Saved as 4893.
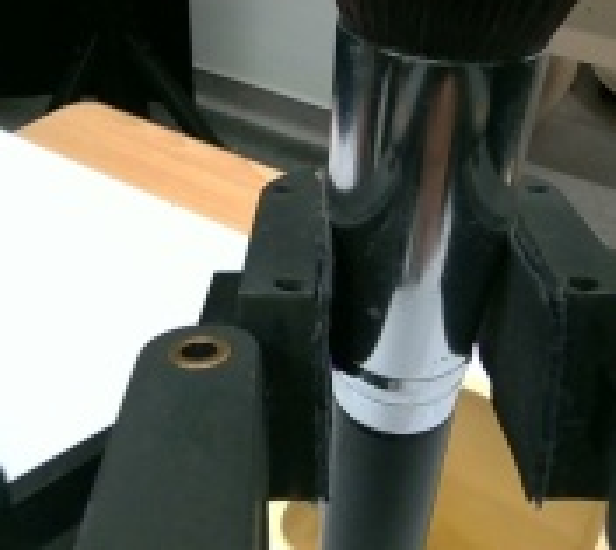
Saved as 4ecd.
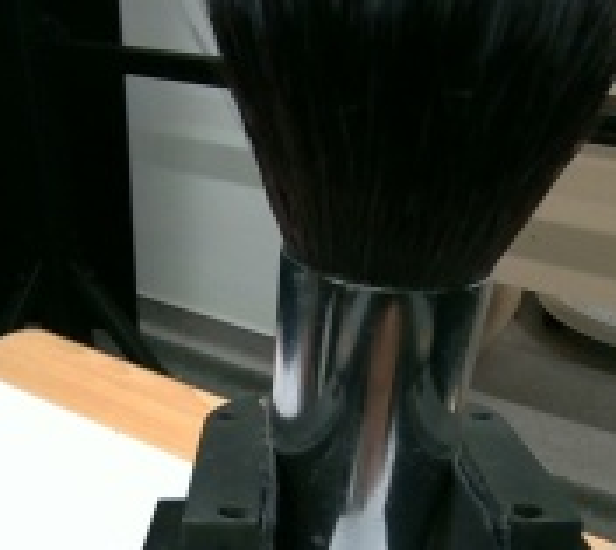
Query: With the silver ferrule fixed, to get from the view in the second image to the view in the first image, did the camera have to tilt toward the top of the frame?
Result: no
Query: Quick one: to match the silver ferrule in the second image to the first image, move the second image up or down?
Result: up
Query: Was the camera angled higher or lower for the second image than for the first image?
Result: higher
